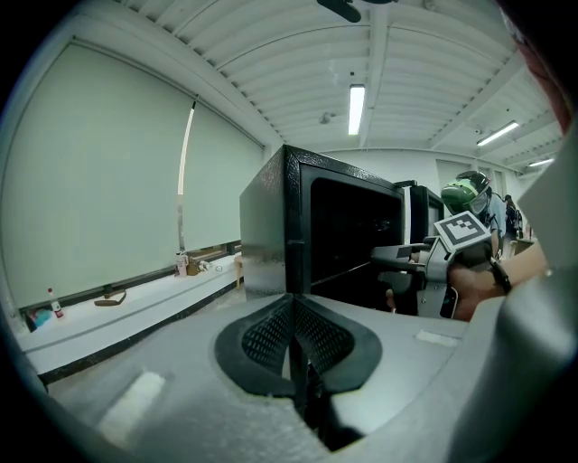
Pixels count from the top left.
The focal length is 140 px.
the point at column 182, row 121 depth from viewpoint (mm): 1085
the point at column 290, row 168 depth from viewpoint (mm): 138
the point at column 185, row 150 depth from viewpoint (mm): 1216
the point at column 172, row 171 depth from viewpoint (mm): 1118
